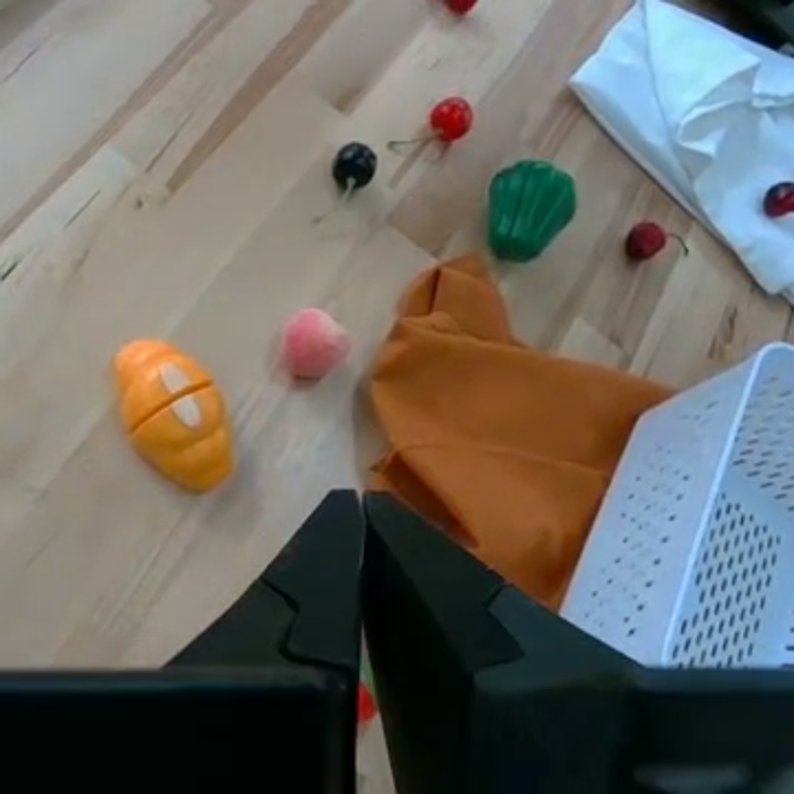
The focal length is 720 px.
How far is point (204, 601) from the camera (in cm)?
31.4
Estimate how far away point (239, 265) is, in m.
0.367
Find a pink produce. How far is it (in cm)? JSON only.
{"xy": [314, 334], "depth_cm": 33.9}
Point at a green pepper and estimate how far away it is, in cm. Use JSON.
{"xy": [530, 188], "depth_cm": 39.3}
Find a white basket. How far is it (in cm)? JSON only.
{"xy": [779, 554], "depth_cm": 40.9}
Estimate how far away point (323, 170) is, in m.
0.400
